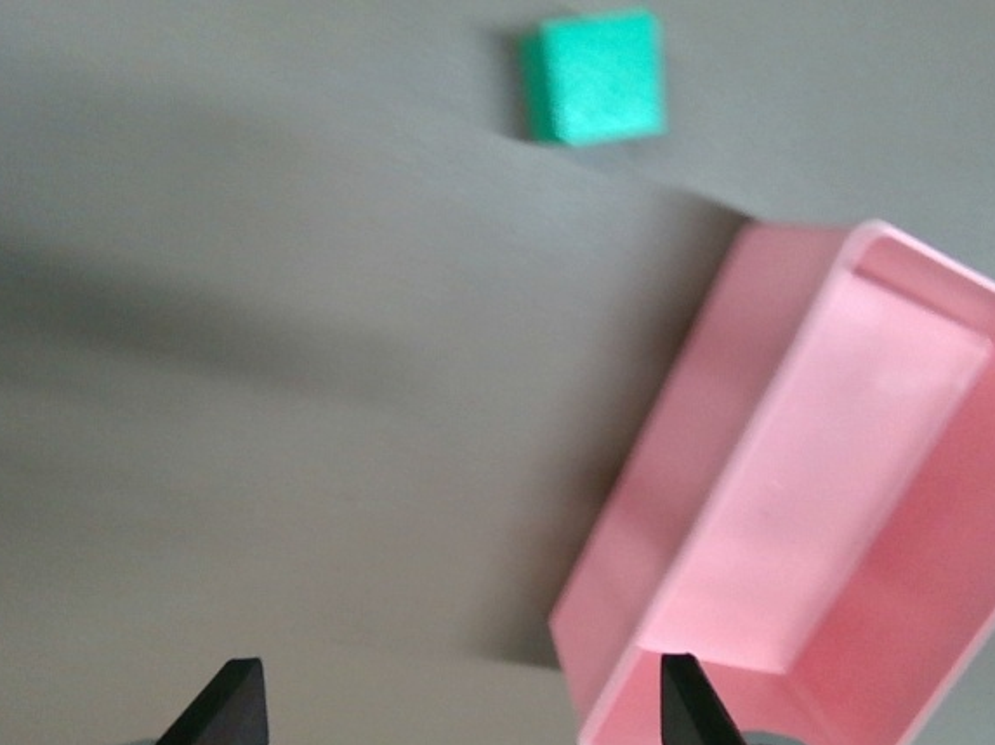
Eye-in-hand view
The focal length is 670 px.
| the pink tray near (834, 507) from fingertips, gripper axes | right by 9.9 inches, down by 1.6 inches, forward by 12.4 inches |
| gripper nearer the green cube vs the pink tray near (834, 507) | green cube |
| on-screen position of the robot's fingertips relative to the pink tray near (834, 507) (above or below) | below |
